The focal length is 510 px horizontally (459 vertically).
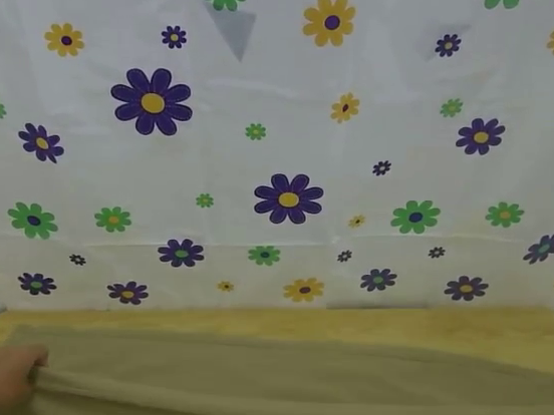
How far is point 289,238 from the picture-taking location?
793 mm

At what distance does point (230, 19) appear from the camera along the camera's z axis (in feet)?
1.93

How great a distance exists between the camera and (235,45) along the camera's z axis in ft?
1.99

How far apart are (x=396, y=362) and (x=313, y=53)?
529 millimetres

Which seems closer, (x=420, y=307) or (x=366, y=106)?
(x=366, y=106)

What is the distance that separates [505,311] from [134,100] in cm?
73.0

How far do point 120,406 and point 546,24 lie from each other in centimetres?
71.0

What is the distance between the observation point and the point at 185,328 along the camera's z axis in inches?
33.70

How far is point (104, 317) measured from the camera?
87.6cm

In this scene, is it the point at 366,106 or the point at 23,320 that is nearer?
the point at 366,106

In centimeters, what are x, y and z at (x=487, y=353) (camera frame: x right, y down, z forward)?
(34.9, 27.0, 83.7)

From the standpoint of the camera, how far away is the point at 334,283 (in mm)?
872

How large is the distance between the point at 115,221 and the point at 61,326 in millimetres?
253

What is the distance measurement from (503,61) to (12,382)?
2.283ft

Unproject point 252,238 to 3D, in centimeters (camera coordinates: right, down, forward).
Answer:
(-3.9, 5.4, 79.1)

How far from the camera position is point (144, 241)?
0.79m

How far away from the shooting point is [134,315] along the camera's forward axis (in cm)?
88.4

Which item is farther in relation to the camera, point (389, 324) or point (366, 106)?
point (389, 324)

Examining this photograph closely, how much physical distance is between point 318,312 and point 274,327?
0.09m

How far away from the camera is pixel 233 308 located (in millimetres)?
902

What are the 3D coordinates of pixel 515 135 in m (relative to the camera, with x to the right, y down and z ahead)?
(0.323, -0.107, 0.712)
